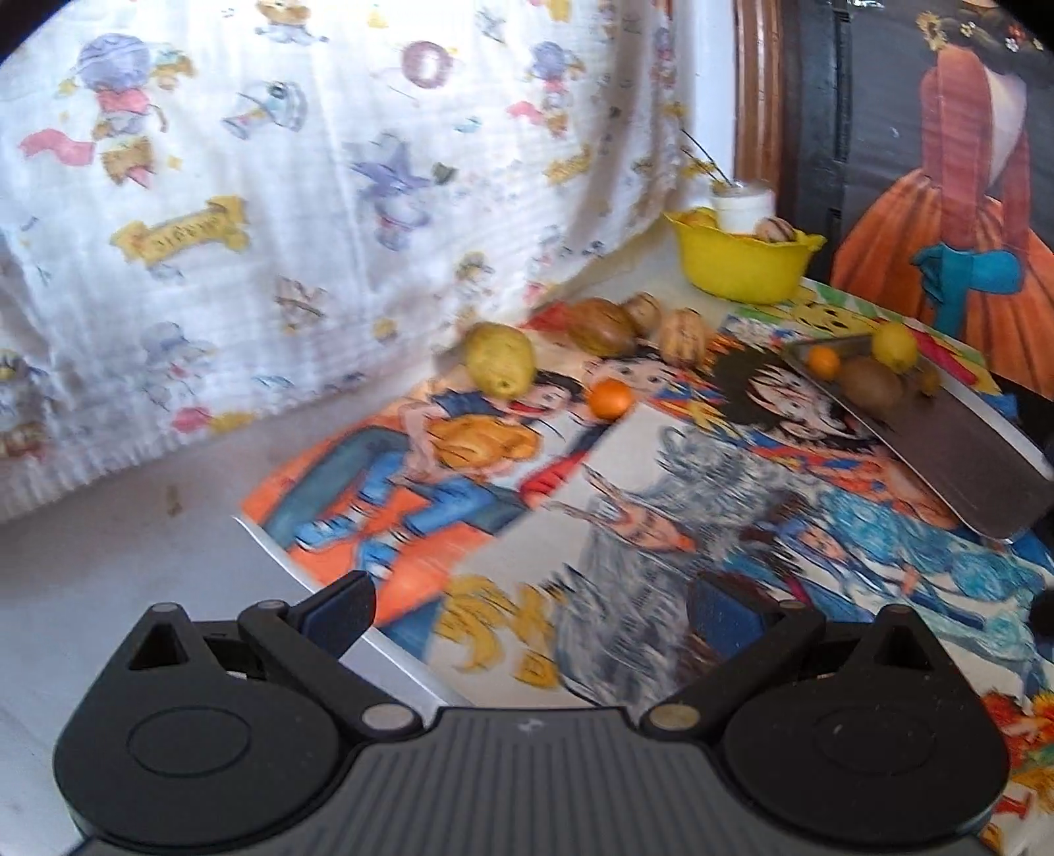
From the image, the width of the brown fruit at (598, 325) is estimated at 6 centimetres.
Between the white jar and the yellow lemon-like fruit at (894, 346), the one that lies farther from the camera is the white jar.
